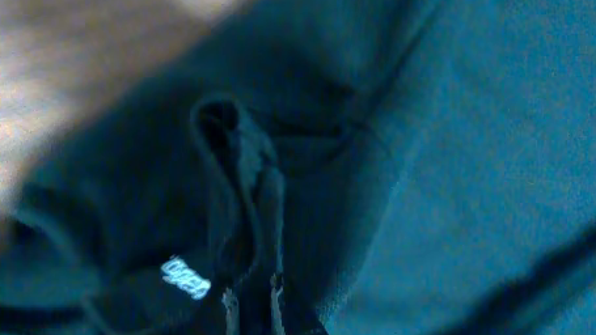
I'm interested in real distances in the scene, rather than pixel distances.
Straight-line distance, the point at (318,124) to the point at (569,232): 0.16 m.
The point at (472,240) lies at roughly 0.23 m from the camera.
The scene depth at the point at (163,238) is 0.18 m.
